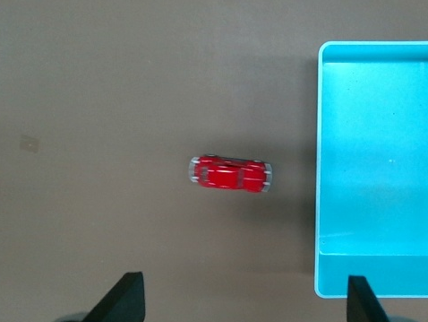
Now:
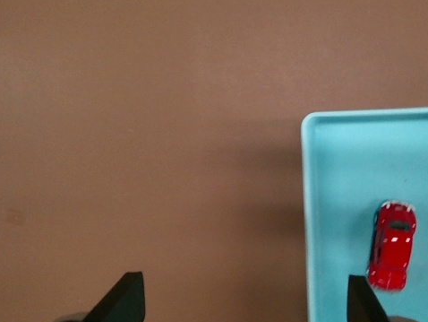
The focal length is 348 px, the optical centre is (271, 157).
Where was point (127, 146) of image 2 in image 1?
[144, 76]
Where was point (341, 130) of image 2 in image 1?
[342, 68]
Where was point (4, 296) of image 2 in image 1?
[16, 220]
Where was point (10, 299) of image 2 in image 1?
[22, 223]
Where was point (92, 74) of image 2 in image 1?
[111, 6]
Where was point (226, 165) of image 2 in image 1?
[238, 96]
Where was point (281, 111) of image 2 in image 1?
[290, 49]
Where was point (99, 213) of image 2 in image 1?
[115, 140]
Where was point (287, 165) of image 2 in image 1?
[294, 98]
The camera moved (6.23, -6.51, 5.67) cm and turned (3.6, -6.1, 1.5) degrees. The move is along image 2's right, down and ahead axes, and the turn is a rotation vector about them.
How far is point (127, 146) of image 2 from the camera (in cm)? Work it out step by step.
In image 1: (144, 76)
Lens distortion: small
Corrected for the turn = (144, 76) rotated by (-3.6, 6.1, -1.5) degrees = (184, 104)
Disparity in x = 184 - 127 = 57 px
Pixels from centre = 184 - 271 = -87 px
Depth = (focal length * move right - pixels from centre * move ahead) / disparity = (348 * 6.23 - (-87) * 5.67) / 57 = (2168.04 - (-493.29)) / 57 = 2661.33 / 57 = 46.7 cm
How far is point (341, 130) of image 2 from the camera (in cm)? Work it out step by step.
In image 1: (342, 68)
Lens distortion: small
Corrected for the turn = (342, 68) rotated by (-3.6, 6.1, -1.5) degrees = (378, 87)
Disparity in y = 87 - 130 = -43 px
Pixels from centre = 87 - 157 = -70 px
Depth = (focal length * move down - pixels from centre * move ahead) / disparity = (348 * (-6.51) - (-70) * 5.67) / (-43) = (-2265.48 - (-396.9)) / (-43) = -1868.58 / (-43) = 43.5 cm
